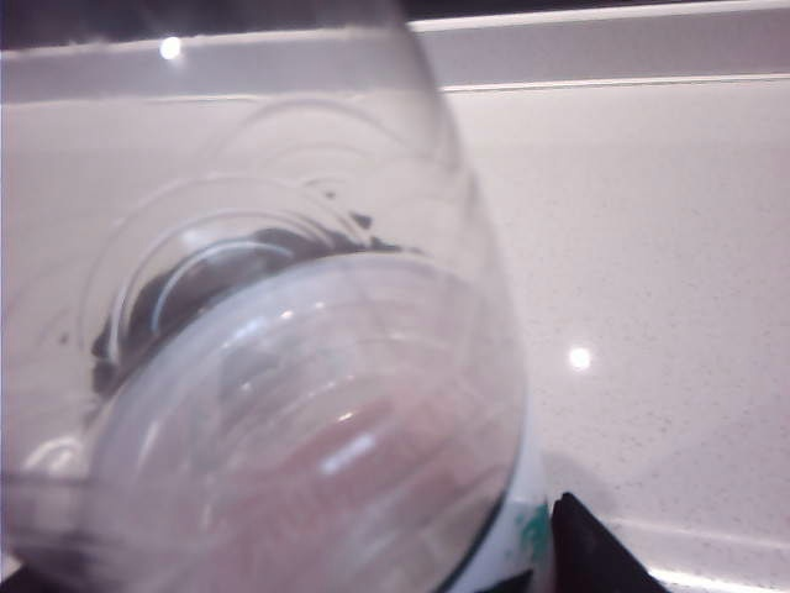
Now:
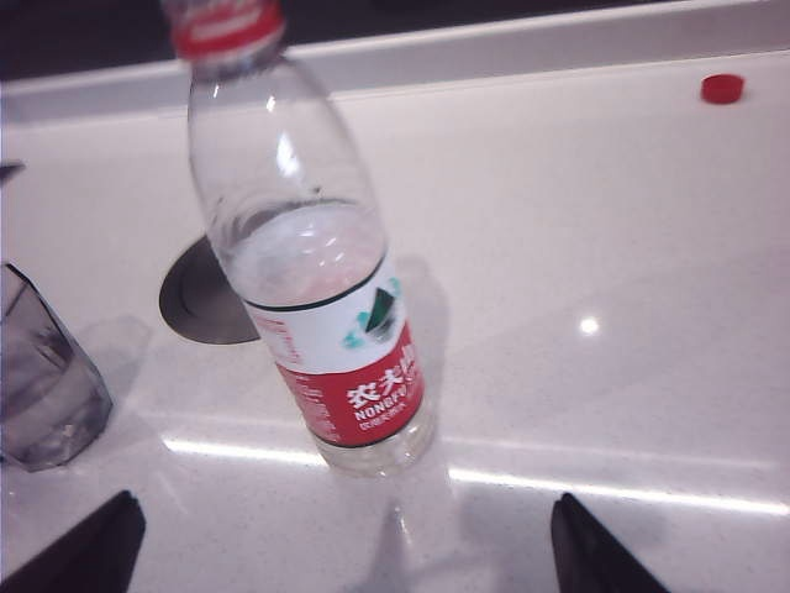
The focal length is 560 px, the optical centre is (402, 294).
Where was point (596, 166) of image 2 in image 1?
[752, 203]
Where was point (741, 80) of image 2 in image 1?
out of view
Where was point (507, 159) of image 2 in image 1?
[612, 185]
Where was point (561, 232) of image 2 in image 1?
[730, 306]
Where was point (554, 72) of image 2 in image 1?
[652, 74]
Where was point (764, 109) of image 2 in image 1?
out of view
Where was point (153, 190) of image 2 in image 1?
[107, 195]
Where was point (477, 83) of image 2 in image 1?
[546, 82]
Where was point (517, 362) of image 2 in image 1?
[725, 563]
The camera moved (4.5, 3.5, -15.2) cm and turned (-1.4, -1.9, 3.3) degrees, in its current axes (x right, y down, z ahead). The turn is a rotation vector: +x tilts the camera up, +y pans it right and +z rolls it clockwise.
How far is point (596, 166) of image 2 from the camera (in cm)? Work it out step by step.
In image 1: (752, 203)
Lens distortion: small
Without the rotation = (752, 203) rotated by (1.4, 1.9, -3.3) degrees = (774, 166)
Disparity in x = 774 - 596 = 178 px
Pixels from centre = 774 - 402 = 372 px
Depth = (focal length * move right - pixels from centre * move ahead) / disparity = (560 * 4.5 - 372 * (-15.2)) / 178 = (2520 - (-5654.4)) / 178 = 8174.4 / 178 = 45.9 cm
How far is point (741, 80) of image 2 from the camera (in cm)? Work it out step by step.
In image 1: out of view, so can't triangulate
Depth by eye ≈ 49.4 cm
